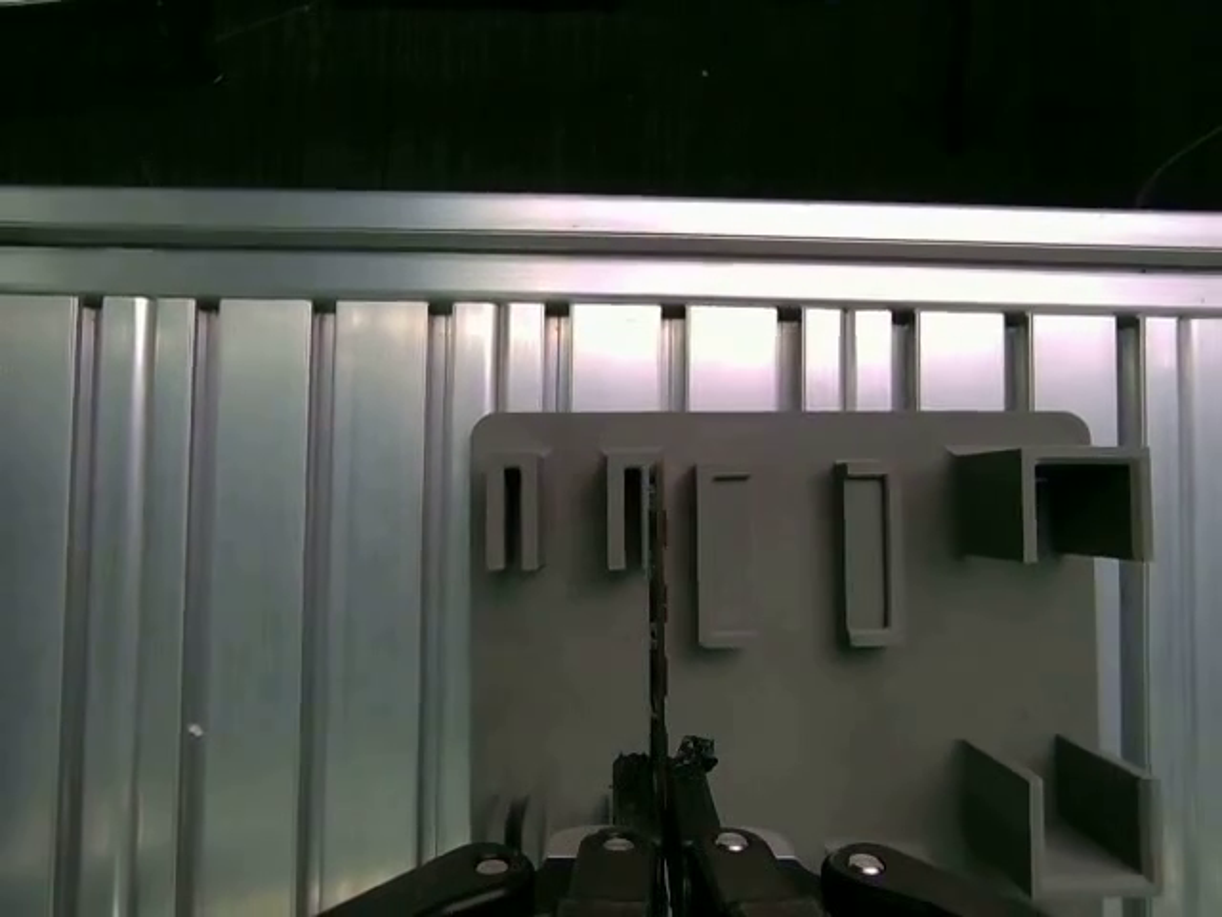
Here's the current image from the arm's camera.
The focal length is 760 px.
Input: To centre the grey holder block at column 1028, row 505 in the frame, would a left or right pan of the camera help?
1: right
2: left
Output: 1
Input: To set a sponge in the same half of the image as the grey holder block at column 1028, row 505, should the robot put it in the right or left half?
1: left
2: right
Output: 2
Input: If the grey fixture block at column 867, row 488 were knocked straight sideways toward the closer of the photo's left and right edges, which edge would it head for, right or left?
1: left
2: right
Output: 2
